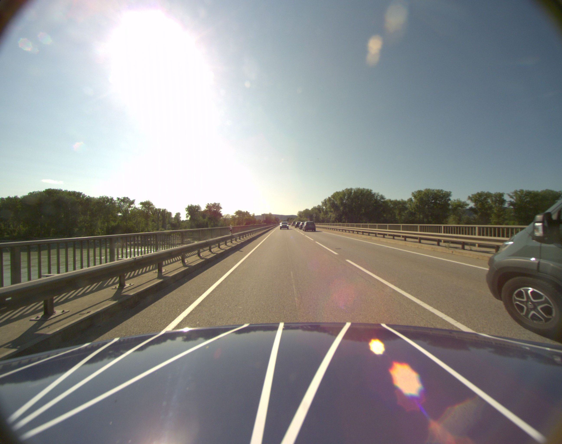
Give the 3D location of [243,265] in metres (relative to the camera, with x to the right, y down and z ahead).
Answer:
(-1.54, 1.64, 7.83)

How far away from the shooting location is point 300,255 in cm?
979

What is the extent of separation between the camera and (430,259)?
8053mm

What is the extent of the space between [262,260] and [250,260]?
55 centimetres

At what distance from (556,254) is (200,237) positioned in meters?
11.8

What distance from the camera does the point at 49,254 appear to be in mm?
3910

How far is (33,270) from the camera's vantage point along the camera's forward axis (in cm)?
370

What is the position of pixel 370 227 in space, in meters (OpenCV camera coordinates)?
(8.92, 0.37, 19.95)

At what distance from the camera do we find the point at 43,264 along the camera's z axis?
12.6 ft

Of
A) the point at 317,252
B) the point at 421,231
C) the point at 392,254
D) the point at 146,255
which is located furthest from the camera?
the point at 421,231

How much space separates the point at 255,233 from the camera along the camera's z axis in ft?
79.4

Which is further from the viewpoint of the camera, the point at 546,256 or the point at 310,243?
the point at 310,243

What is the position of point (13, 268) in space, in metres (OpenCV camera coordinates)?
(-4.60, 0.75, 3.38)

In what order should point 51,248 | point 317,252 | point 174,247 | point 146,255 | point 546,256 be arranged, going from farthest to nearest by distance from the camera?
point 317,252, point 174,247, point 146,255, point 51,248, point 546,256

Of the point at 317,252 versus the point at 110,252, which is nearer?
the point at 110,252

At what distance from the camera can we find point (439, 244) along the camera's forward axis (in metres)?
9.74

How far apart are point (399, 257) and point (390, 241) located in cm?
508

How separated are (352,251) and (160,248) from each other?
890 centimetres

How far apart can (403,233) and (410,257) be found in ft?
13.2

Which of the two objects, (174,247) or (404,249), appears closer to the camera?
(174,247)

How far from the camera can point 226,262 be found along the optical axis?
27.9 ft

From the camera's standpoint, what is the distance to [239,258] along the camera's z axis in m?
9.42

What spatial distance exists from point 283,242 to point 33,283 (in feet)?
42.6
